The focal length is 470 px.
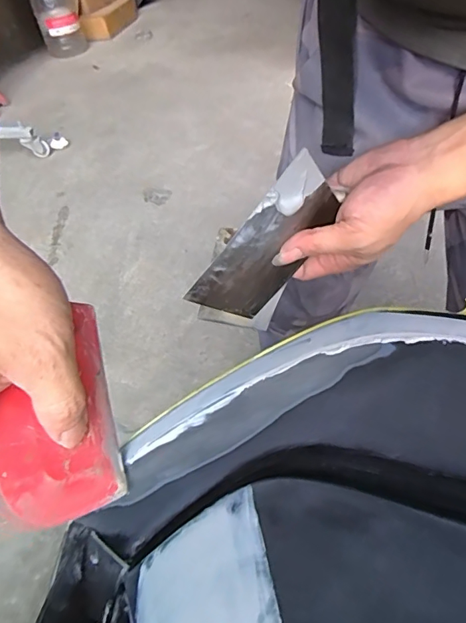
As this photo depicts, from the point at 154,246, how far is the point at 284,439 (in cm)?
130.1

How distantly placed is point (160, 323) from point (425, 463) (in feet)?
3.658

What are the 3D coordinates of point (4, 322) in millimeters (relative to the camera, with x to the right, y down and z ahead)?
(-93, 4, 199)

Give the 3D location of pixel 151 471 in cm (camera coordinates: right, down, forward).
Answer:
(-4.6, 9.1, 27.2)

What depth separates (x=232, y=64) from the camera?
2.500 metres

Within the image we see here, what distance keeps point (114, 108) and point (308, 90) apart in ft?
6.379

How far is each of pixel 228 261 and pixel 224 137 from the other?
65.32 inches

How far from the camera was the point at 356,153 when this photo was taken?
1.458 feet

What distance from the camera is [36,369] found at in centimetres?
20.8

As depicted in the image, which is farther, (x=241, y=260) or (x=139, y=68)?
(x=139, y=68)

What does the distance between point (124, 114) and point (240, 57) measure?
826 mm

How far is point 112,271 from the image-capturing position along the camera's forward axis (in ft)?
4.650

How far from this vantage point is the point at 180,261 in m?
1.401

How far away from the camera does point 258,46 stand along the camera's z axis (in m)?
2.606

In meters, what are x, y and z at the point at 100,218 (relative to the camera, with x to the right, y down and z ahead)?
(-0.430, -0.305, 1.571)

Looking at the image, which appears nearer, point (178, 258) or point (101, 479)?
point (101, 479)

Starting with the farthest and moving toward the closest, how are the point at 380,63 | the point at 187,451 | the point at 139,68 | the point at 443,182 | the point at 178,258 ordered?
the point at 139,68 > the point at 178,258 > the point at 380,63 > the point at 443,182 > the point at 187,451

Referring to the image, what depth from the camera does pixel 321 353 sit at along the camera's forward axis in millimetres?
204

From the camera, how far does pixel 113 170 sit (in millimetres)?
1781

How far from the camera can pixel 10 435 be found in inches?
8.91

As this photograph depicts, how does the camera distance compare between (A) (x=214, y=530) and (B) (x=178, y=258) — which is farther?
(B) (x=178, y=258)

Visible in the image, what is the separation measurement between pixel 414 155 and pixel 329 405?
21.5 centimetres

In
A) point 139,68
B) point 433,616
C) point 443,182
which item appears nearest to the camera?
point 433,616
